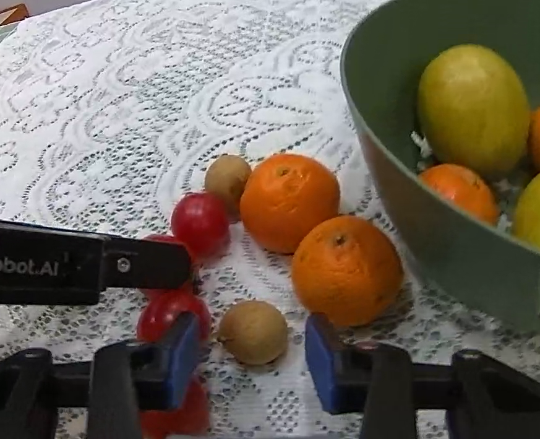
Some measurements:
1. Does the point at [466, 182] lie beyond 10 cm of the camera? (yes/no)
yes
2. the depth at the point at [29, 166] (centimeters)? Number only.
30.6
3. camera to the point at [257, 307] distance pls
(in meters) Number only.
0.178
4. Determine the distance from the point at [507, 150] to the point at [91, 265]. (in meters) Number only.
0.183
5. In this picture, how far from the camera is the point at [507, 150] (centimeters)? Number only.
19.6
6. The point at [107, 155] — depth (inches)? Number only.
11.6
